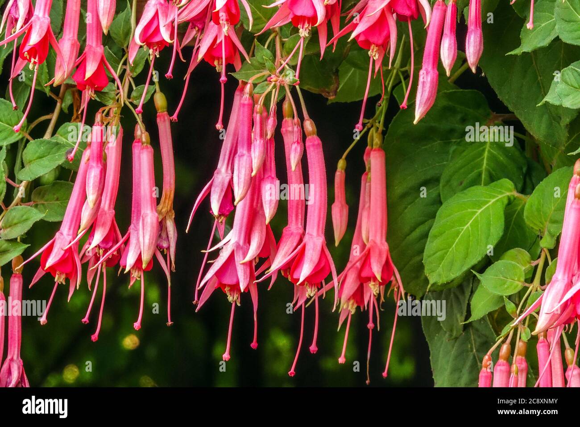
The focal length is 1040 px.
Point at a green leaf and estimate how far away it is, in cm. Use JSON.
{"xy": [423, 176], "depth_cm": 40.1}
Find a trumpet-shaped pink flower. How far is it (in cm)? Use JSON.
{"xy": [340, 203], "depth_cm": 37.9}
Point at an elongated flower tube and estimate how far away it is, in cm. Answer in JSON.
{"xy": [293, 199], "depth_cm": 35.5}
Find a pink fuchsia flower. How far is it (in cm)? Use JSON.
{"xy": [167, 182], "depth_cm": 36.4}
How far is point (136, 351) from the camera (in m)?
0.478
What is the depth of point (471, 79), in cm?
47.6
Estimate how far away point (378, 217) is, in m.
0.371
